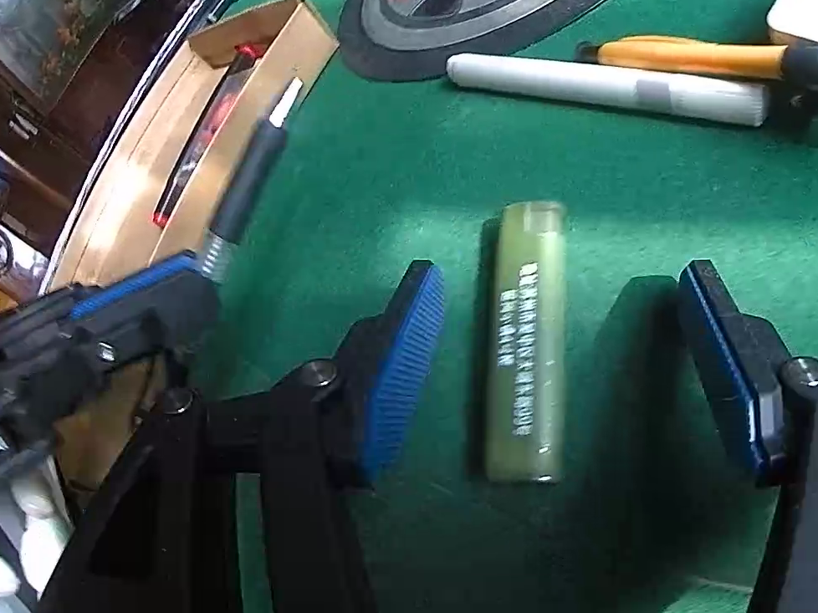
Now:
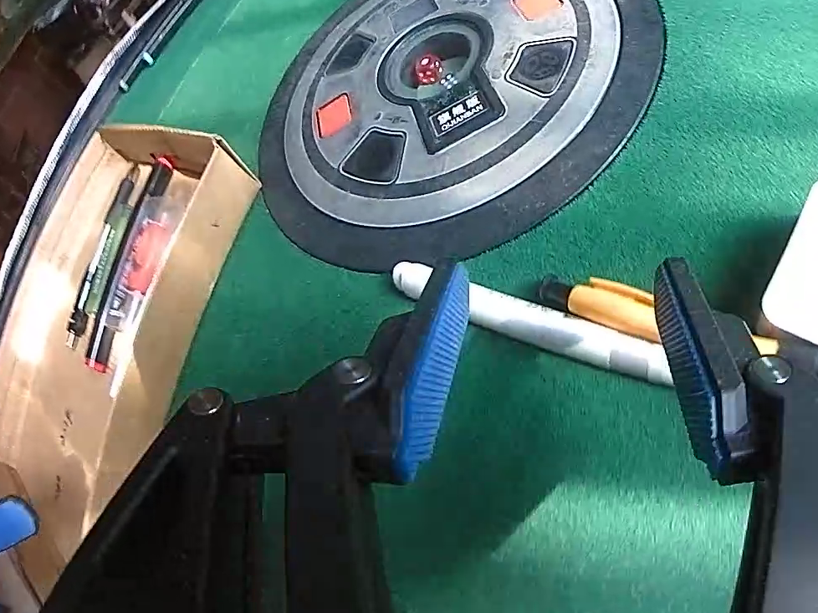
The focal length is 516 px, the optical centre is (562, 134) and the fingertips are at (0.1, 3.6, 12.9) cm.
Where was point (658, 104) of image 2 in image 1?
out of view
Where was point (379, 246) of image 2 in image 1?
[440, 59]
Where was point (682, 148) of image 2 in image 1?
out of view
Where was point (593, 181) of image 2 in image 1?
out of view
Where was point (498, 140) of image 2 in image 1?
out of view
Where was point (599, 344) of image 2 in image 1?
[625, 82]
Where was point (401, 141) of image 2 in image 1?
out of view
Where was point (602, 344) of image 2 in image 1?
[628, 81]
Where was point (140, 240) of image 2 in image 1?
[219, 110]
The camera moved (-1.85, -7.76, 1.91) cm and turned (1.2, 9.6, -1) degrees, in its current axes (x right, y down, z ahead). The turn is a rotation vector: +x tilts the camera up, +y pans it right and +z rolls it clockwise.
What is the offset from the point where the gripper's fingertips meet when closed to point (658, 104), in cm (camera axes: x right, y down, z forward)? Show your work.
Match in image 1: out of view, so can't triangulate
Depth by eye ≈ 21.1 cm
Right of the camera = (x - centre x) × depth / focal length = (658 - 562) × 21.1 / 516 = 3.9 cm
Down from the camera = (y - centre y) × depth / focal length = (104 - 134) × 21.1 / 516 = -1.2 cm
From the fingertips = (right, down, depth) - fingertips = (3.9, -1.2, 21.1) - (0.1, 3.6, 12.9) = (3.8, -4.8, 8.2) cm
Between the fingers? no
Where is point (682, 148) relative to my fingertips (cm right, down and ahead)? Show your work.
Match in image 1: out of view, so can't triangulate
Depth by eye ≈ 19.5 cm
Right of the camera = (x - centre x) × depth / focal length = (682 - 562) × 19.5 / 516 = 4.5 cm
Down from the camera = (y - centre y) × depth / focal length = (148 - 134) × 19.5 / 516 = 0.5 cm
From the fingertips = (right, down, depth) - fingertips = (4.5, 0.5, 19.5) - (0.1, 3.6, 12.9) = (4.4, -3.1, 6.6) cm
Between the fingers? no
